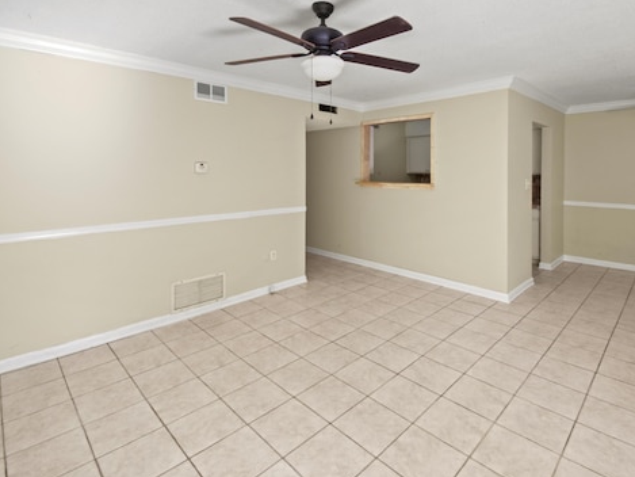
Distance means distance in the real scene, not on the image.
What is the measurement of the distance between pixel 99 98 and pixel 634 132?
22.0ft

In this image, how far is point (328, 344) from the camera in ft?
10.7

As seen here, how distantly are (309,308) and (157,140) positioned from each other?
233 centimetres

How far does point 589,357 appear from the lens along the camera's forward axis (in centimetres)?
287

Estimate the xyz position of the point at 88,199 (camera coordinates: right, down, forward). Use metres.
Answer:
(-1.96, -0.34, 3.24)

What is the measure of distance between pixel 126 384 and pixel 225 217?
1875 millimetres

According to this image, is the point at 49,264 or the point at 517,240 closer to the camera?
the point at 49,264

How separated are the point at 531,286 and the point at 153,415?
4434mm

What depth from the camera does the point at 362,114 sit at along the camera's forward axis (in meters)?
5.44

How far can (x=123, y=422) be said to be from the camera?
238cm

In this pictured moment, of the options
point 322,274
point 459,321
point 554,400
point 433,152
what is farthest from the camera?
point 322,274

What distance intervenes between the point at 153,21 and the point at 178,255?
2.15m

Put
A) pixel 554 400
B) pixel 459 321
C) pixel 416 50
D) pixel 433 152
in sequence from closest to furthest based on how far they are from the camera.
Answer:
pixel 554 400 → pixel 416 50 → pixel 459 321 → pixel 433 152

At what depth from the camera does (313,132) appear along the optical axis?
250 inches

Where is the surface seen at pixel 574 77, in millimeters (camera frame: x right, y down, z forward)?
(2824, -1759, 3630)

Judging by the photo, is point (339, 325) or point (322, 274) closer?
point (339, 325)

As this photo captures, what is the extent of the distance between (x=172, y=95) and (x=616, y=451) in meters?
4.34

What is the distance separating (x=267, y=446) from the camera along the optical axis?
2.11 m

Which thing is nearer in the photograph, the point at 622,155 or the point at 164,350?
the point at 164,350

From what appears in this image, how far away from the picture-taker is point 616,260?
524 centimetres

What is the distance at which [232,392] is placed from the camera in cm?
263

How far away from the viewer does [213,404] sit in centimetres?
250

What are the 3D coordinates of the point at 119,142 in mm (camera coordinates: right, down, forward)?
(-1768, -871, 3337)
